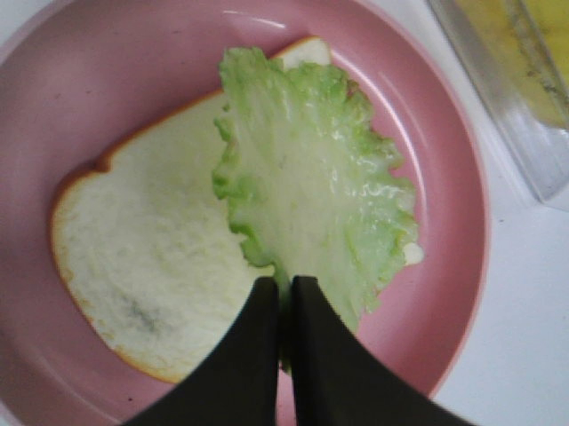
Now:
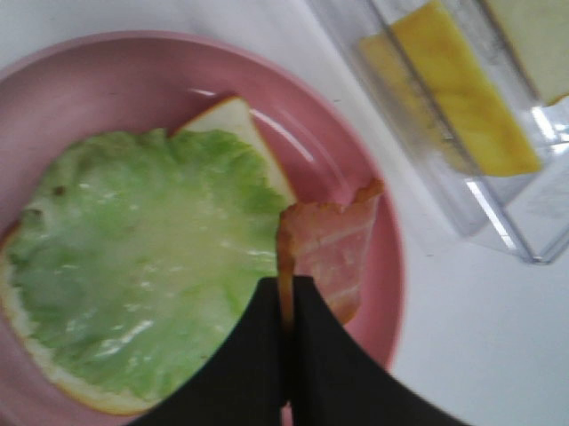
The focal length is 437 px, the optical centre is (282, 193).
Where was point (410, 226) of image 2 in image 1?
[485, 188]
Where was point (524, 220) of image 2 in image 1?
out of view
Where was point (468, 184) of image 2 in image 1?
[567, 140]
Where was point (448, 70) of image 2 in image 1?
[568, 5]
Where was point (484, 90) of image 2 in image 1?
out of view
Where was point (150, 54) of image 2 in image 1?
out of view
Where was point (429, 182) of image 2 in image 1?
[508, 140]
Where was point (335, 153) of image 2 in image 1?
[417, 103]
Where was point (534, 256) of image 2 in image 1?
out of view
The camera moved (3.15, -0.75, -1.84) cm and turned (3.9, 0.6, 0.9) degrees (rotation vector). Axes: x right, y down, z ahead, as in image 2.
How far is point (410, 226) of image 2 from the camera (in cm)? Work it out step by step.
Match in image 1: (485, 188)
Lens distortion: small
With the camera's turn undone = (485, 188) rotated by (-3.9, -0.6, -0.9) degrees = (480, 215)
Parallax in x = 480 - 410 = 70 px
Pixels from centre = 480 - 282 = 198 px
Depth = (focal length * move right - pixels from centre * move ahead) / parallax = (437 * 3.15 - 198 * (-1.84)) / 70 = (1376.55 - (-364.32)) / 70 = 1740.87 / 70 = 24.9 cm
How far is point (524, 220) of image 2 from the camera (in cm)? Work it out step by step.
Match in image 1: out of view, so can't triangulate
Depth by eye: about 25.2 cm
